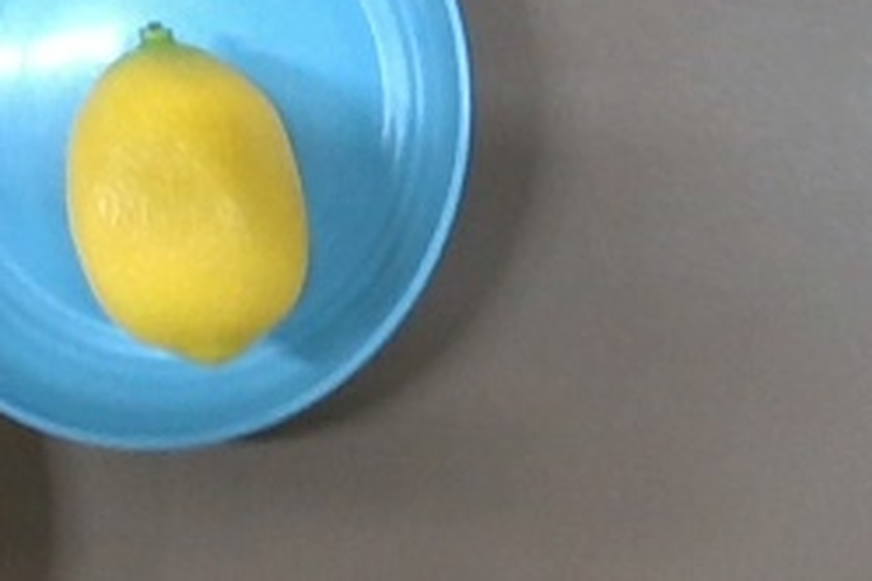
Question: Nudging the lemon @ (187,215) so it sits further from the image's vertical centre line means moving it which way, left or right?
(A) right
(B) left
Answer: (B)

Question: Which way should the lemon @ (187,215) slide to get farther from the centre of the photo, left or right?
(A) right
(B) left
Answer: (B)

